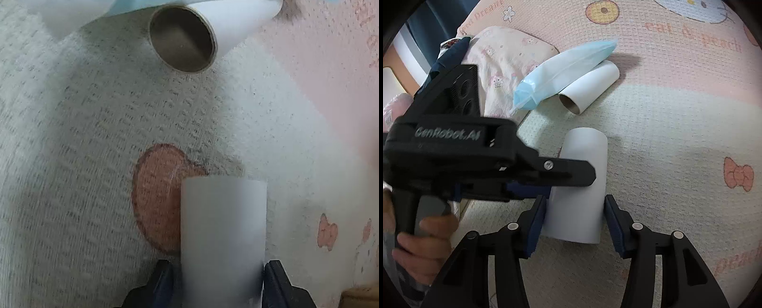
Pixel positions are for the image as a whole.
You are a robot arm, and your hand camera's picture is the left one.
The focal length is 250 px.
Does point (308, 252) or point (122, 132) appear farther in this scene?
point (308, 252)

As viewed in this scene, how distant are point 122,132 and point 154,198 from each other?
3.6 cm

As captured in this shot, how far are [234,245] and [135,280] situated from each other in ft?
0.165

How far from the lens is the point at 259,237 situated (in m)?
0.111

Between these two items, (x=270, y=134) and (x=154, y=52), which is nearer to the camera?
(x=154, y=52)

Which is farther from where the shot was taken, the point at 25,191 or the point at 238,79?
the point at 238,79

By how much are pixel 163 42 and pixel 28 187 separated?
0.331 ft

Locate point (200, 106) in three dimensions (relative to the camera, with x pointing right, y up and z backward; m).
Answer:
(0.006, 0.028, -0.148)

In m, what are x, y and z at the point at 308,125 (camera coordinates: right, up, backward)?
(0.113, 0.031, -0.224)

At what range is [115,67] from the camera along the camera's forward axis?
120mm

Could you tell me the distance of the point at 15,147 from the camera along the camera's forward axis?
0.087 meters

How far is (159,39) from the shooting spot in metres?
0.133

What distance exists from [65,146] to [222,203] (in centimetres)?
7.4

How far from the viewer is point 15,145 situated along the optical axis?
0.286 ft

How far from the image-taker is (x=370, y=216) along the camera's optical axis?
12.83 inches

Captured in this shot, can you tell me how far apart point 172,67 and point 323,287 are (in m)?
0.247

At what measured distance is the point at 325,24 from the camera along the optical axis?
0.680ft

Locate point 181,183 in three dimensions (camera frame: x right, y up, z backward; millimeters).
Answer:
(-4, -15, -123)

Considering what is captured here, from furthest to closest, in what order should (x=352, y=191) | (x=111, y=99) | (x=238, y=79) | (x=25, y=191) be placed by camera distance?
(x=352, y=191), (x=238, y=79), (x=111, y=99), (x=25, y=191)

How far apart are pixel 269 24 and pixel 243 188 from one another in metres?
0.164

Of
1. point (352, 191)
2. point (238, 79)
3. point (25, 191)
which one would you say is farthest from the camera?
point (352, 191)

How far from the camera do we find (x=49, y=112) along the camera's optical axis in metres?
0.098

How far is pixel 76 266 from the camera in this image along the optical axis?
0.301 ft
